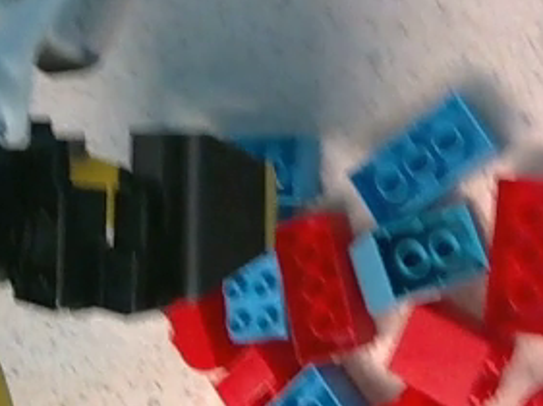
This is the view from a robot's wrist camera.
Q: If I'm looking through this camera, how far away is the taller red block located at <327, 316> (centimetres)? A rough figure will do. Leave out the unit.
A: 34
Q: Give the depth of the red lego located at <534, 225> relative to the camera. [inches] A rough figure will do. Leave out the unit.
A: 12
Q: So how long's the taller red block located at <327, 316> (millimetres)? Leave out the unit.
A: 64
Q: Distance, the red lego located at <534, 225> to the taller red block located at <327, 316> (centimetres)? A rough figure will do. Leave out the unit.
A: 10
